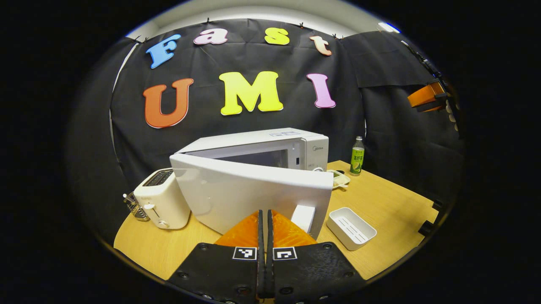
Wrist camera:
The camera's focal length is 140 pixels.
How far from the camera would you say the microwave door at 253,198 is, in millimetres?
The distance from the camera to the microwave door at 253,198 is 155 mm.
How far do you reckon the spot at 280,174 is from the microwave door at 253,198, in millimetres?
distance from the spot at 280,174 to the microwave door at 253,198 is roughly 49 mm
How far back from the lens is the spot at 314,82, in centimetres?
The spot at 314,82 has a depth from the camera of 71.6 cm.
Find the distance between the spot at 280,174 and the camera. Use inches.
In camera coordinates, the spot at 280,174 has a depth of 5.6 in.
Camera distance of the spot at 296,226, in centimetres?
The spot at 296,226 appears at a camera distance of 10.1 cm.
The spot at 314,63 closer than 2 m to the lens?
yes
